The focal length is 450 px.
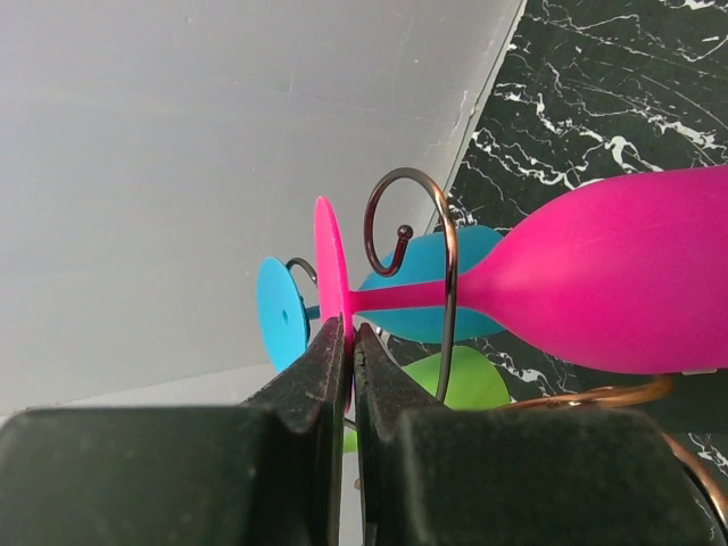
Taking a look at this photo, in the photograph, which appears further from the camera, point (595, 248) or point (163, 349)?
point (163, 349)

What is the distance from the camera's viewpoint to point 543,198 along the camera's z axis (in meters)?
0.488

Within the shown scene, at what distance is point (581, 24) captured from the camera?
0.433 meters

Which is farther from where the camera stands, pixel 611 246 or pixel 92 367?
pixel 92 367

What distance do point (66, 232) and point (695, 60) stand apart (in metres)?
0.594

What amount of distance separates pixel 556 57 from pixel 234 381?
0.584 metres

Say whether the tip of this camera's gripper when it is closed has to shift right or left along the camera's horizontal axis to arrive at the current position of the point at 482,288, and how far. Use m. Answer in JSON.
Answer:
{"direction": "right", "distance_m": 0.048}

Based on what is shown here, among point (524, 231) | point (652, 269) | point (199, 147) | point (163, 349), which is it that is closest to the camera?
point (652, 269)

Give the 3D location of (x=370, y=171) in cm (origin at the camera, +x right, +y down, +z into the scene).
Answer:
(1.9, -13.5, 57.5)

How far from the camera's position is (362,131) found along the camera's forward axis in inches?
21.05

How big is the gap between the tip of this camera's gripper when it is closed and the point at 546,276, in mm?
69

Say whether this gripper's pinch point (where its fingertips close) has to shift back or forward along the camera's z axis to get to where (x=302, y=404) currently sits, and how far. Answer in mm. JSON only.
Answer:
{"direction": "back", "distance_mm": 69}

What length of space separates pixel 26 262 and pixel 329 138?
34.7cm

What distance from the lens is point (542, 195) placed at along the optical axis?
0.487 m

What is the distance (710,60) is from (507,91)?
20.0 centimetres

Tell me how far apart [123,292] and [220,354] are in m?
0.178

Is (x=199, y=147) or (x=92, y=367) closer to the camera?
(x=199, y=147)

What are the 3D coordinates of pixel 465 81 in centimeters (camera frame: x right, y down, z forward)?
(13.6, -24.0, 54.7)

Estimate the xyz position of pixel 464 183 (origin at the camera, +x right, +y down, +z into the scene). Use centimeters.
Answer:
(14.3, -12.1, 58.4)

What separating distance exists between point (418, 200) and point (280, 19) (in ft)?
0.987

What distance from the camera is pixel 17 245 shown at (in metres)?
0.437

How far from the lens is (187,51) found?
0.406m

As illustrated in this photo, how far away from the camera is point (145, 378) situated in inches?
24.02

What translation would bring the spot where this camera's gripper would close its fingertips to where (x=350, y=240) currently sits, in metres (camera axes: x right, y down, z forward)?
(-0.005, -0.069, 0.485)

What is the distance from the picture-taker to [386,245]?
667 mm

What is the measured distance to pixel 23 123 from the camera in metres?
0.383

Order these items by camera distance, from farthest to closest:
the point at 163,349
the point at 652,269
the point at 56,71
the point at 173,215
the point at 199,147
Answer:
the point at 163,349 → the point at 173,215 → the point at 199,147 → the point at 56,71 → the point at 652,269
